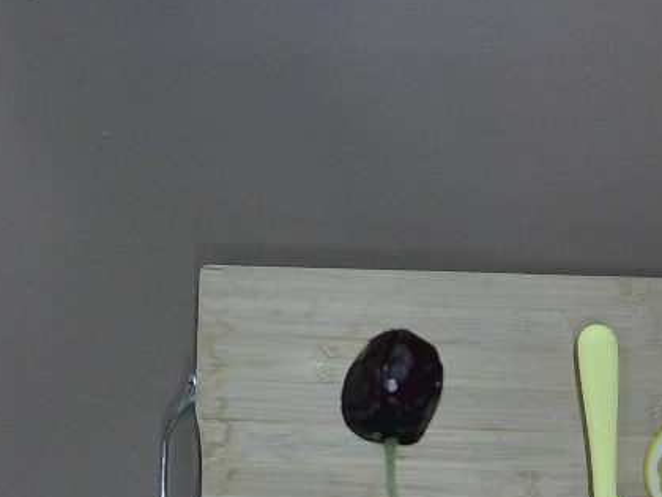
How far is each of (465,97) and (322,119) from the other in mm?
86

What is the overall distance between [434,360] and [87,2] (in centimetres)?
32.5

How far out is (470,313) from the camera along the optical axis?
41.9cm

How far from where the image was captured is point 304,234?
0.428 meters

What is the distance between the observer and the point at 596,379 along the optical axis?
0.413 metres

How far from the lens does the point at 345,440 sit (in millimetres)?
416

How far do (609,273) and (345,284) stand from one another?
155 mm

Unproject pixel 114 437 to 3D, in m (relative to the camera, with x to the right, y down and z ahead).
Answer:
(-0.126, 0.110, 0.423)

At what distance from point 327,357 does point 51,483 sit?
17.7 centimetres

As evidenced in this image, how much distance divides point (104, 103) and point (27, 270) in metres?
0.108

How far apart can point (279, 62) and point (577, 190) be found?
7.51 inches

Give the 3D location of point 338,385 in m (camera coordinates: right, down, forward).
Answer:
(0.004, 0.077, 0.416)

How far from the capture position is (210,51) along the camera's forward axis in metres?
0.424

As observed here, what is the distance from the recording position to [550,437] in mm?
420

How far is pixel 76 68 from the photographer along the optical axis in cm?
42.1

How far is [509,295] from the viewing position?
1.376ft

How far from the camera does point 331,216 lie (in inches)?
16.88

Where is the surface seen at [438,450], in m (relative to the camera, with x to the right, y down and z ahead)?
(0.060, 0.113, 0.418)
